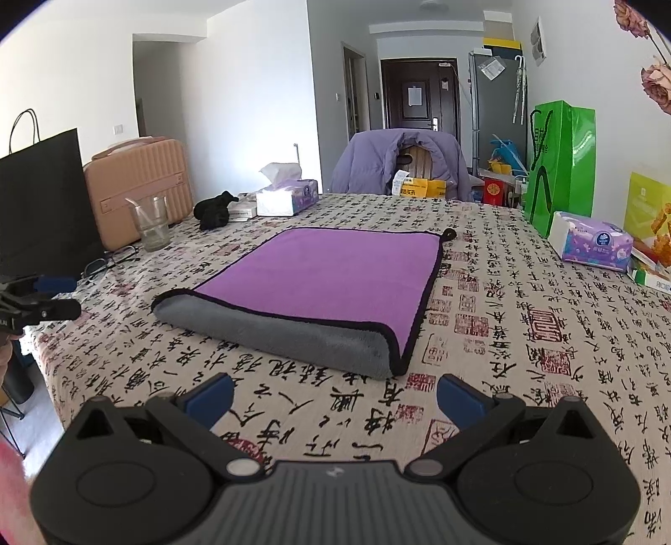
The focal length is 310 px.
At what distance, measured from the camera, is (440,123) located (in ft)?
13.103

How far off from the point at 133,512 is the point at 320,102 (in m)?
3.297

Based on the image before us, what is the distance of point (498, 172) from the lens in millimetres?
2243

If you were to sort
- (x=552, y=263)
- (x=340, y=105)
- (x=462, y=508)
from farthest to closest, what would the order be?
1. (x=340, y=105)
2. (x=552, y=263)
3. (x=462, y=508)

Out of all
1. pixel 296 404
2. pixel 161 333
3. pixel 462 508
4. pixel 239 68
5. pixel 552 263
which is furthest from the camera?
pixel 239 68

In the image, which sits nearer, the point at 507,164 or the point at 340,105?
the point at 507,164

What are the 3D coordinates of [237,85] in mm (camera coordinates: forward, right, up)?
(2657, -1086, 2359)

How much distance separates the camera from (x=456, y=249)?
0.454 metres

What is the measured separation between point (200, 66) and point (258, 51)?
2.859 feet

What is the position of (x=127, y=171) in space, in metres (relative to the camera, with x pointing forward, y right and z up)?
(0.566, -0.496, 0.310)

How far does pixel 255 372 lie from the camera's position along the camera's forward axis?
25.6 centimetres

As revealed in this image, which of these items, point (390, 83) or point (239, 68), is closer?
point (239, 68)

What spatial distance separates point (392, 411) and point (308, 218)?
1.726 ft

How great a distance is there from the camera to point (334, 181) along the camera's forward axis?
1239 mm

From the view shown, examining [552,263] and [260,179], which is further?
[260,179]

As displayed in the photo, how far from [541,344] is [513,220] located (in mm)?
449

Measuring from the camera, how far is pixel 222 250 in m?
0.534

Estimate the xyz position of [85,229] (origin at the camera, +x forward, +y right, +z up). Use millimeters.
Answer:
(498, -544, 158)

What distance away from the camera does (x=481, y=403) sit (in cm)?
8.8

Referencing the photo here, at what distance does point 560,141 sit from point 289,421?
0.591m

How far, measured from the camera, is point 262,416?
215 mm

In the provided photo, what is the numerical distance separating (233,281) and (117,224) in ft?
1.443

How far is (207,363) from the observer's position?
268 millimetres
